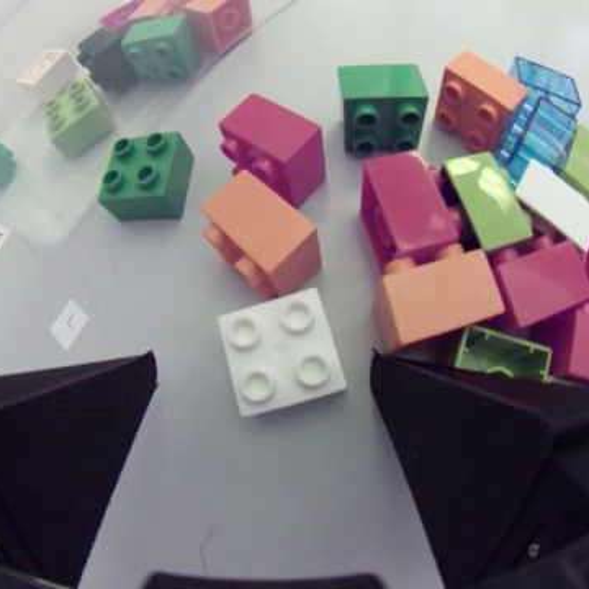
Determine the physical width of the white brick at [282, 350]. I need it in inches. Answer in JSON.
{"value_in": 1.2}
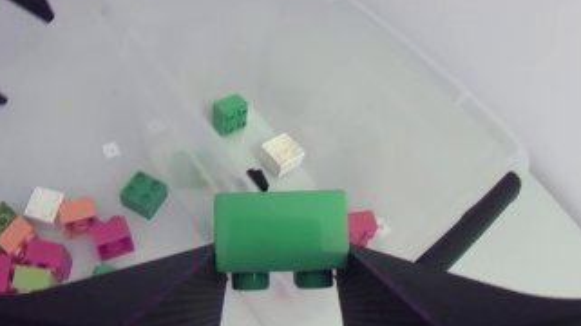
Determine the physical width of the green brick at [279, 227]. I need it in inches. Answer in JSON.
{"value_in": 0.8}
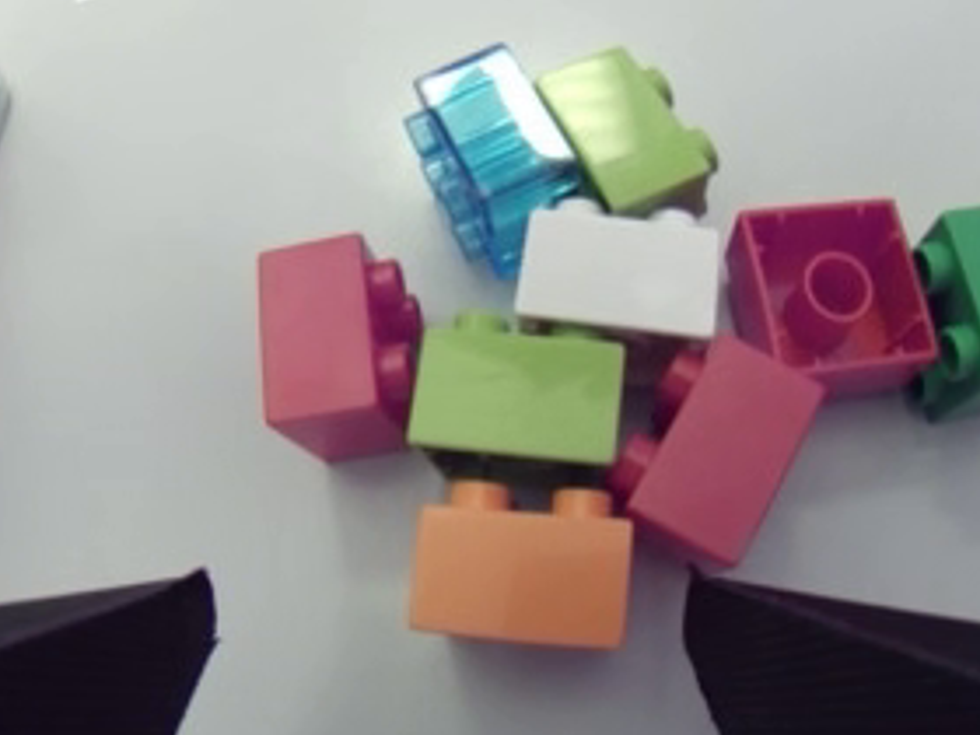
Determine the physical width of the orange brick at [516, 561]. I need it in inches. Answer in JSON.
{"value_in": 0.7}
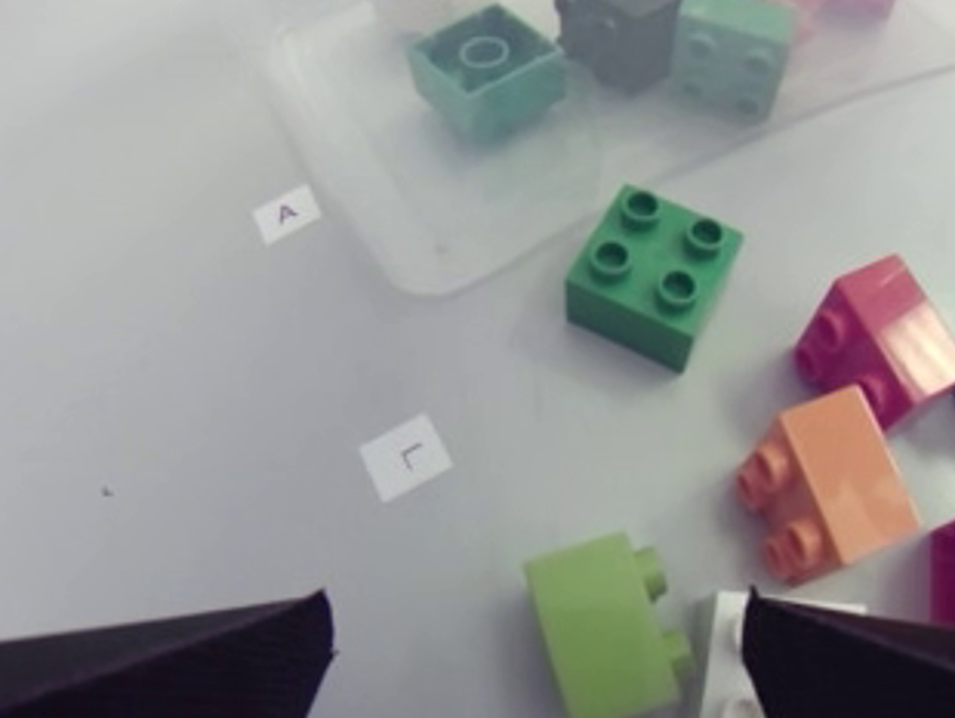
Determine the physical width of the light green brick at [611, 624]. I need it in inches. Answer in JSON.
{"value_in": 0.8}
